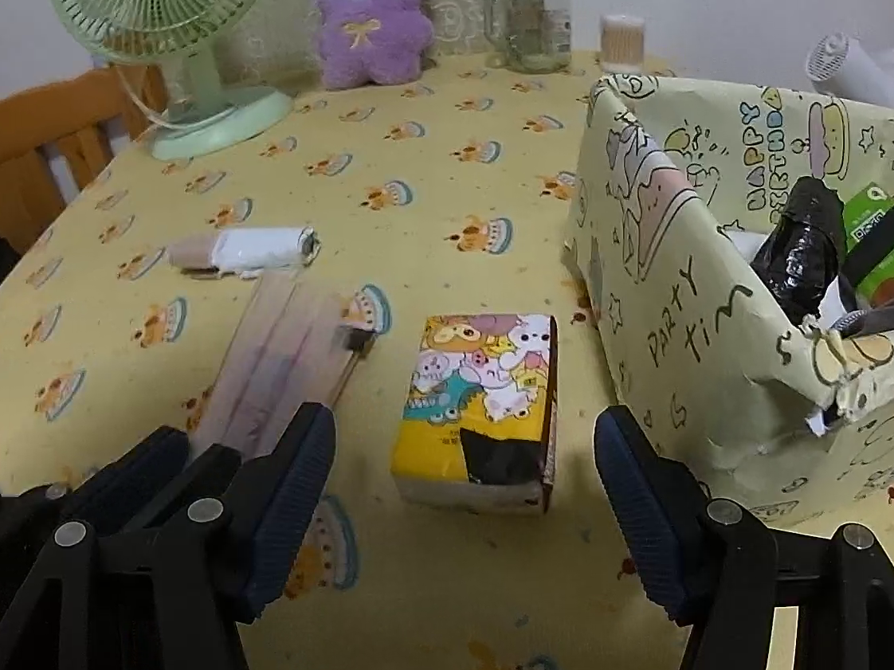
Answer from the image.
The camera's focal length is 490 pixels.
**The black bag — depth in cm? Just the number.**
12.7

**The cartoon-printed tissue pack — depth in cm? Just the number.**
15.8

**The green packet — depth in cm? Just the number.**
16.9

**How far should the jaws open to grab the cartoon-printed tissue pack in cm? Just the number.**
4.9

